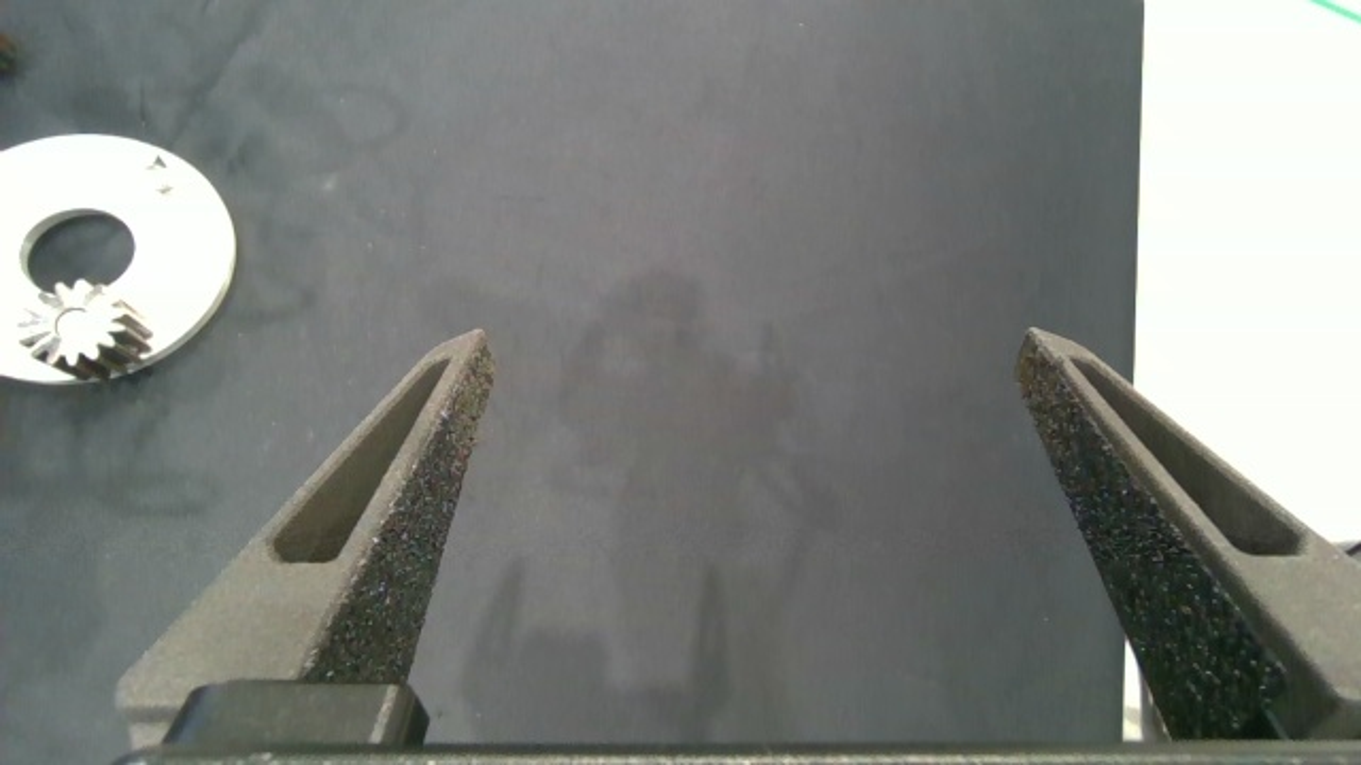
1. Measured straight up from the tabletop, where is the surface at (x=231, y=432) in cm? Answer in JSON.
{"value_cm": 0.0}
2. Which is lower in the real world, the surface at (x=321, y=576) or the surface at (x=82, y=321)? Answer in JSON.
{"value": "surface at (x=82, y=321)"}
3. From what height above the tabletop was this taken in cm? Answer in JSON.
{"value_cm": 37.7}
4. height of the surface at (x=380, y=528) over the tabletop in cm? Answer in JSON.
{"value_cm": 28.9}
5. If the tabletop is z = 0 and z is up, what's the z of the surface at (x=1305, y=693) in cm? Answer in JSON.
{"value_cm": 31.9}
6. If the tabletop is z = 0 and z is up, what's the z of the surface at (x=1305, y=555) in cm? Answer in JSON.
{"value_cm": 31.4}
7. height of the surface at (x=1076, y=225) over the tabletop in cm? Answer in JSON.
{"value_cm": 0.0}
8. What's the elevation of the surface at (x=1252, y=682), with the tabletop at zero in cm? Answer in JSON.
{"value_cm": 31.3}
